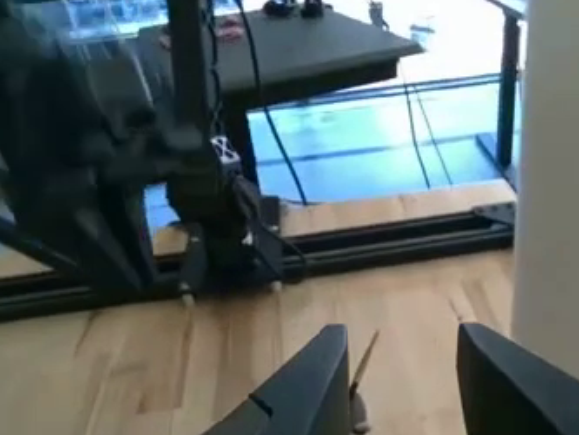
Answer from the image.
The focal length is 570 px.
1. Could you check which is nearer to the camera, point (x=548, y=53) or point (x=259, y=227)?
Point (x=548, y=53)
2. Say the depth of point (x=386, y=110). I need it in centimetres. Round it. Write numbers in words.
Three hundred fifty-two centimetres
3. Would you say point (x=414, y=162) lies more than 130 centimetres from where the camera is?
Yes
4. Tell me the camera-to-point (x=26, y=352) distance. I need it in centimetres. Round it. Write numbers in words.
Sixty-six centimetres
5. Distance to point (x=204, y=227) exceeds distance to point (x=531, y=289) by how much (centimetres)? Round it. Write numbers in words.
Forty-one centimetres
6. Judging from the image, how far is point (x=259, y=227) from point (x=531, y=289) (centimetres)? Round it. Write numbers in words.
Forty-seven centimetres
